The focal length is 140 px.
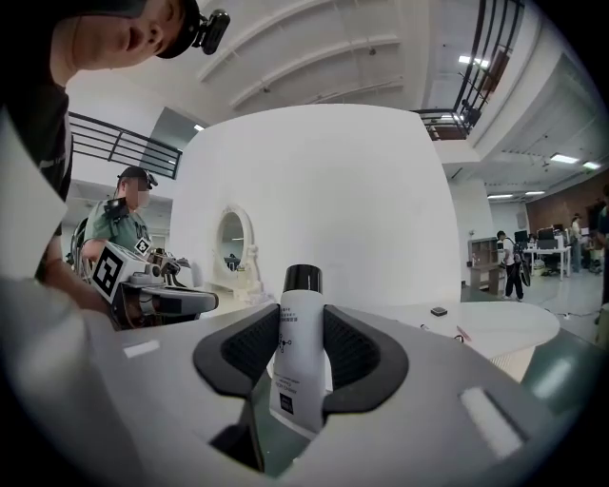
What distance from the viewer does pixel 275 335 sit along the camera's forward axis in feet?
0.30

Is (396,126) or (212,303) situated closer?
(212,303)

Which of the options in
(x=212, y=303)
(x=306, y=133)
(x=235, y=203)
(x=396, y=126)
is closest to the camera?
(x=212, y=303)

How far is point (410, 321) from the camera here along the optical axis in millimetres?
523

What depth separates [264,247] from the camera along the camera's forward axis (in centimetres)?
117.6

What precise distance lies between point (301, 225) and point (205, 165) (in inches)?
80.30

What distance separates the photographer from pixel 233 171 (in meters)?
1.45

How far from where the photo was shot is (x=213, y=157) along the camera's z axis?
1.74 metres

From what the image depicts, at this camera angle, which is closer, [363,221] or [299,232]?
[363,221]

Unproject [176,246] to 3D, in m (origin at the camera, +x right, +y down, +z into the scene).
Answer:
(-2.391, 0.135, 2.159)

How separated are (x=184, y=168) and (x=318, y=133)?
3070 mm

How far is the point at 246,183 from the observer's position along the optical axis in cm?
132.9

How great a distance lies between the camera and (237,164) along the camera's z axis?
1433mm

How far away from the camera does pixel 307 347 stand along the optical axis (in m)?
0.08

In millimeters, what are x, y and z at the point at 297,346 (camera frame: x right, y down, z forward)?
(-5, 72, 84)

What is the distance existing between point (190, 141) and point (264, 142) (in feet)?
9.43

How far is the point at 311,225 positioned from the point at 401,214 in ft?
1.89
